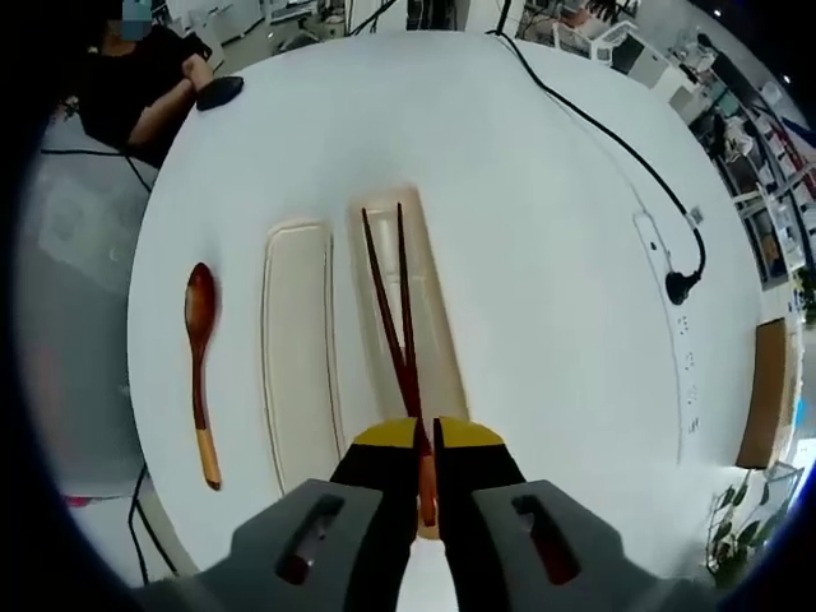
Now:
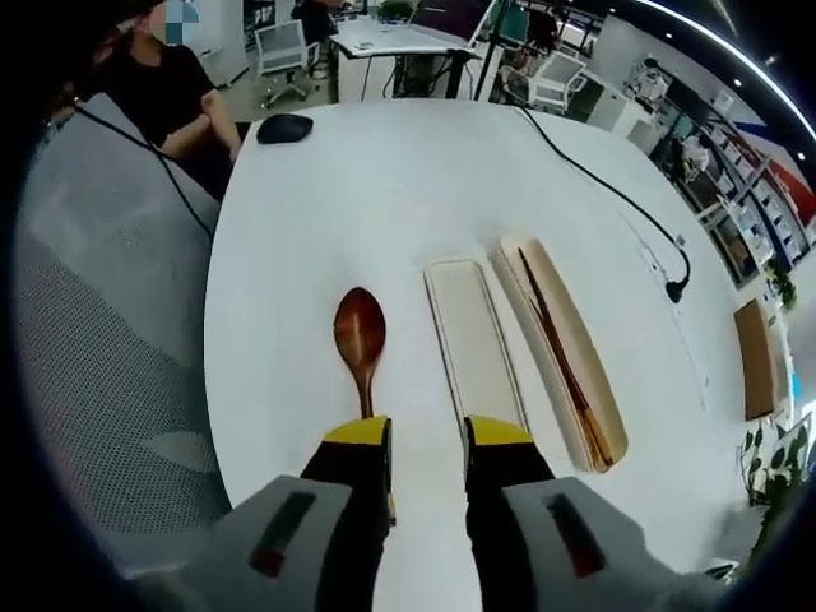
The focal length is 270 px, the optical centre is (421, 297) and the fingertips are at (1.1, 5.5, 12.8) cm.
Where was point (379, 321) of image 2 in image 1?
[210, 300]
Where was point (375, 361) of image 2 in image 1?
[206, 341]
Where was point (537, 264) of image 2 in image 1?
[409, 224]
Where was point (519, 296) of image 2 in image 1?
[366, 266]
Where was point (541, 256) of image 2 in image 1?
[416, 213]
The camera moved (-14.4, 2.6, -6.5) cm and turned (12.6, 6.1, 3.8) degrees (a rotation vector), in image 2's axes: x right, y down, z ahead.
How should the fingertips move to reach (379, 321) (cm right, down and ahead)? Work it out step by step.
In image 1: (210, 300)
Lens distortion: too large to triangulate
Depth by eye ≈ 20.3 cm
Right of the camera = (x - centre x) × depth / focal length = (379 - 421) × 20.3 / 270 = -3.2 cm
Down from the camera = (y - centre y) × depth / focal length = (321 - 297) × 20.3 / 270 = 1.8 cm
Offset = (right, down, depth) - fingertips = (-3.2, 1.8, 20.3) - (1.1, 5.5, 12.8) = (-4.3, -3.7, 7.5) cm
Between the fingers? no
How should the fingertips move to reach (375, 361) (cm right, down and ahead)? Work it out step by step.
In image 1: (206, 341)
Lens distortion: too large to triangulate
Depth by eye ≈ 19.3 cm
Right of the camera ≈ -3.4 cm
Down from the camera ≈ 4.7 cm
Offset = (right, down, depth) - fingertips = (-3.4, 4.7, 19.3) - (1.1, 5.5, 12.8) = (-4.5, -0.8, 6.5) cm
Between the fingers? no
